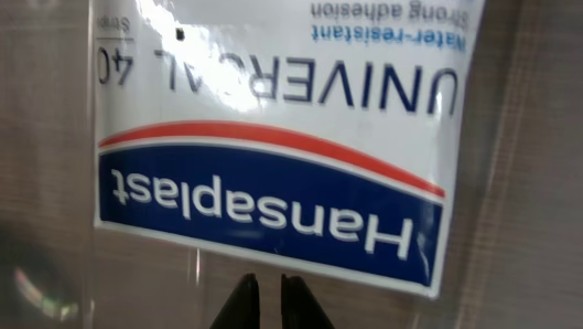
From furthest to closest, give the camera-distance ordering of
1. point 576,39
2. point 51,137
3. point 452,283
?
point 51,137
point 452,283
point 576,39

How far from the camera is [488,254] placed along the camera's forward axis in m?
0.141

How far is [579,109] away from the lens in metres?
0.128

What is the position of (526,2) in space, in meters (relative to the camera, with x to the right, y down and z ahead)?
(0.081, -0.056, 0.125)

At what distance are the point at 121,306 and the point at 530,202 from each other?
18.6 cm

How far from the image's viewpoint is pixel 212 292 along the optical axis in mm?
164

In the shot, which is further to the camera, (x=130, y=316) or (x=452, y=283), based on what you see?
(x=130, y=316)

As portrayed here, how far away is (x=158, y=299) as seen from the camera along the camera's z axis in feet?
0.556

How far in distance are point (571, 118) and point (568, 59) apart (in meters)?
0.021

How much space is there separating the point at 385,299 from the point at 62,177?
0.521ft

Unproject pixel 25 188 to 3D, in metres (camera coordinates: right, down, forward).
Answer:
(-0.133, 0.012, 0.173)

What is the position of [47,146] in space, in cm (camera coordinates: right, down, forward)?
(-11.7, -0.9, 16.7)

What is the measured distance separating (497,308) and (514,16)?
110 millimetres

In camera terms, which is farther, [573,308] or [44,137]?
[44,137]

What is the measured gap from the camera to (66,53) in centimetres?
15.7

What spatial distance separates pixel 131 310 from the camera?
173mm

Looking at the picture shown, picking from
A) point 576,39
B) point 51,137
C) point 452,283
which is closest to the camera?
point 576,39

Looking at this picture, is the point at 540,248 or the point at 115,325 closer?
the point at 540,248

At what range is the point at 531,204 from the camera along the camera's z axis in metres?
0.135

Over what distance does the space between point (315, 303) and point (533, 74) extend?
0.114 metres

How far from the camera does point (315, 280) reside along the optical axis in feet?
0.506

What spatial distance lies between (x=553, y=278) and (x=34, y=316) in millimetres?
243

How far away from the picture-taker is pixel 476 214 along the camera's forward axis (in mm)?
139
